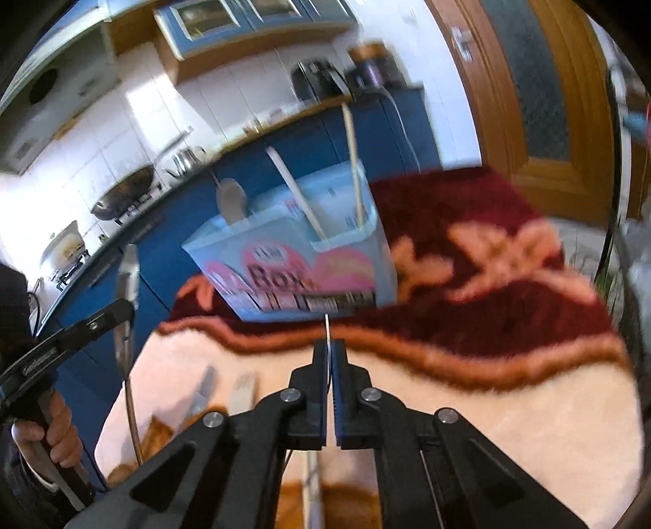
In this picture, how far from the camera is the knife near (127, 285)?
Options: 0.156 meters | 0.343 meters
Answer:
0.156 meters
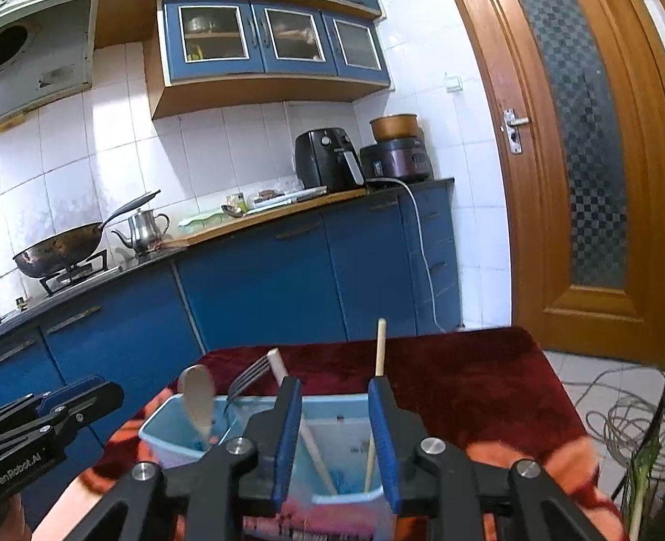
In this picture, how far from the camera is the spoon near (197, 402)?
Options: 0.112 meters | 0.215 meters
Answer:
0.215 meters
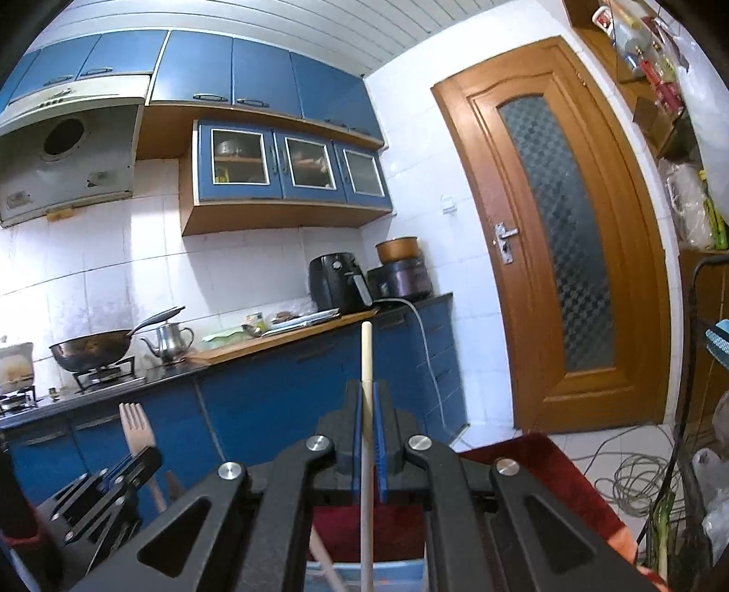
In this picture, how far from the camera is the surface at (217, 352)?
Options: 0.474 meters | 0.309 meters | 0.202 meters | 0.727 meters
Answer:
0.727 meters
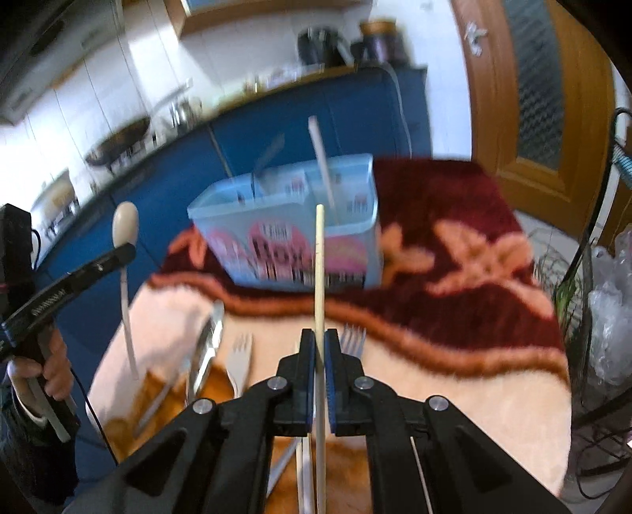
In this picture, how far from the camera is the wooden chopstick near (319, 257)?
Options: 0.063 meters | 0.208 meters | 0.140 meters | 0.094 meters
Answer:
0.140 meters
